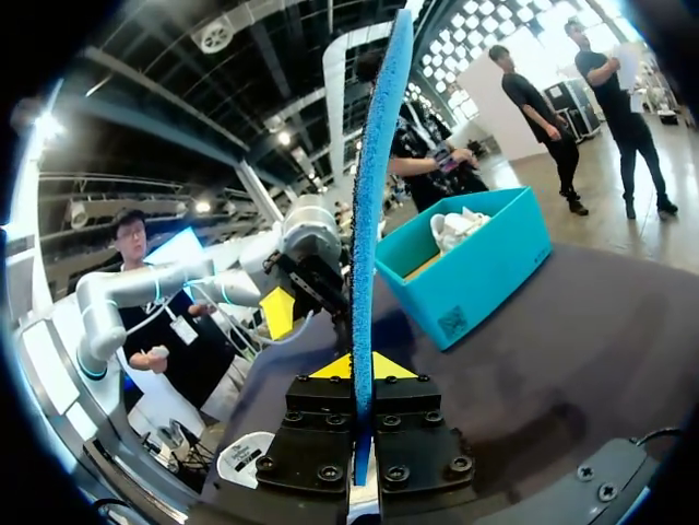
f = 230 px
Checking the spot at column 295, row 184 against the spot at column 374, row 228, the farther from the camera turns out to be the spot at column 295, row 184.
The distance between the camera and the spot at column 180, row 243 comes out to 1.6 m.
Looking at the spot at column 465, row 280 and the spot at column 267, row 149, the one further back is the spot at column 267, row 149.
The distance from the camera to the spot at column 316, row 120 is 5.8 m.
